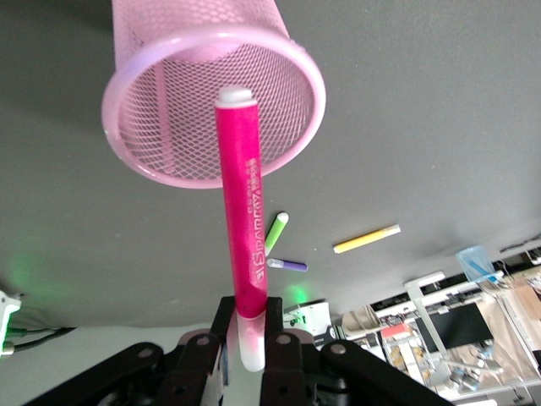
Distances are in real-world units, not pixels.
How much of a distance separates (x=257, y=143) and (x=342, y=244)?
54.0 cm

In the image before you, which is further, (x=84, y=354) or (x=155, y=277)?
(x=84, y=354)

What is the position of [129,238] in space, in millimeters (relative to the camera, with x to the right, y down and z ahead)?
(-174, 39, 397)

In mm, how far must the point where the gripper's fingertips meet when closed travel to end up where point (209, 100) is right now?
128

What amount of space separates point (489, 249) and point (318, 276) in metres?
0.704

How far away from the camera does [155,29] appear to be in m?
0.116

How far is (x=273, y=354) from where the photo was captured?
109 millimetres

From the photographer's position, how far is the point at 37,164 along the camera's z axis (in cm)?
25.4

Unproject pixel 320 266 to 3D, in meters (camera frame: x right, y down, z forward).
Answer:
(0.108, 0.136, 0.743)

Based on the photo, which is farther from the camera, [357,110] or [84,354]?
[84,354]

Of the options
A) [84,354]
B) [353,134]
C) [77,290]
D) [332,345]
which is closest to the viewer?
[332,345]

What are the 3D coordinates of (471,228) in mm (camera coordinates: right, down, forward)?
(479, 54, 787)

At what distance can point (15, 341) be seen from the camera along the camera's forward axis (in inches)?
19.81

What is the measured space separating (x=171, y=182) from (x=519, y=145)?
48.6cm

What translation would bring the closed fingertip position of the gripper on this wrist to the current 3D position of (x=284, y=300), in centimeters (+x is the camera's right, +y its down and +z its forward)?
(4.4, 21.8, 81.2)

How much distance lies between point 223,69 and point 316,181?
21.8 centimetres

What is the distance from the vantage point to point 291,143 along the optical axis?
160 millimetres

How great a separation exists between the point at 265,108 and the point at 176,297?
0.579 metres

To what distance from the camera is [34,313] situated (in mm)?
541

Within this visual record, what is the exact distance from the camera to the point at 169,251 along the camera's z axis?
1.505 feet

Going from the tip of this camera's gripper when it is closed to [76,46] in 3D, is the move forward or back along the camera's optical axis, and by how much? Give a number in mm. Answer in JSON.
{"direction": "forward", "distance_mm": 19}

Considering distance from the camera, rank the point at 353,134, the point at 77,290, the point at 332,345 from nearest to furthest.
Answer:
the point at 332,345
the point at 353,134
the point at 77,290

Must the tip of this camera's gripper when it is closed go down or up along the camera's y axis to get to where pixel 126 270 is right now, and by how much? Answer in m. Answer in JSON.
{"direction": "down", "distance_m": 0.031}

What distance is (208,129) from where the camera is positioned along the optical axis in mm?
179

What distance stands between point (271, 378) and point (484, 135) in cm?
42.2

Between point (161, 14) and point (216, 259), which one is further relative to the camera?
point (216, 259)

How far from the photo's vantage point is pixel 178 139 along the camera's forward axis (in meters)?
0.167
